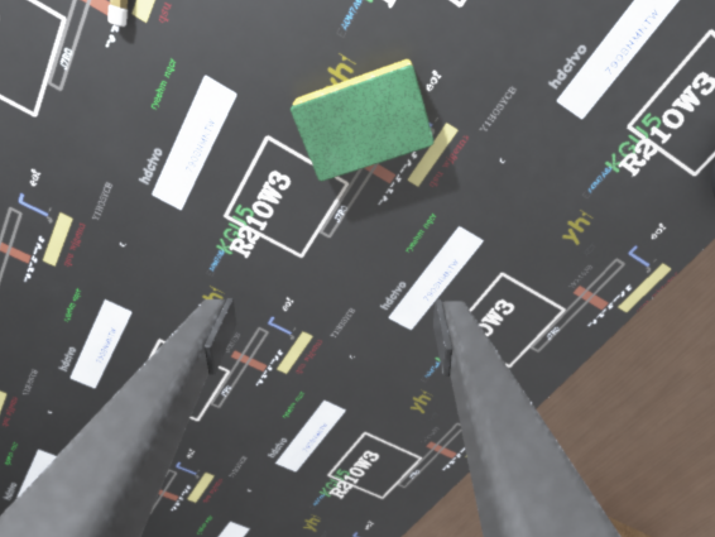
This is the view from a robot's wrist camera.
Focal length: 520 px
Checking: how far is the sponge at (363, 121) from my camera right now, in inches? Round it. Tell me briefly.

About 14 inches from the camera.

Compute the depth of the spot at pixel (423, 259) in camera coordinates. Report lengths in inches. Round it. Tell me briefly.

I'd say 17 inches.

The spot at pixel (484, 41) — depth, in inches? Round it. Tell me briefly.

The depth is 14 inches.

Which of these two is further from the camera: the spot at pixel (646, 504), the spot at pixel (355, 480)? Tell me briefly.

My answer is the spot at pixel (646, 504).

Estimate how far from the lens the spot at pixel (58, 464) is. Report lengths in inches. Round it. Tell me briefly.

About 4 inches from the camera.

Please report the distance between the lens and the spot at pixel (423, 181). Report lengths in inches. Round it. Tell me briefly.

16 inches, roughly.

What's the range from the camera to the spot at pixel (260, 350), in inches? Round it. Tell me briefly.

Depth: 19 inches.

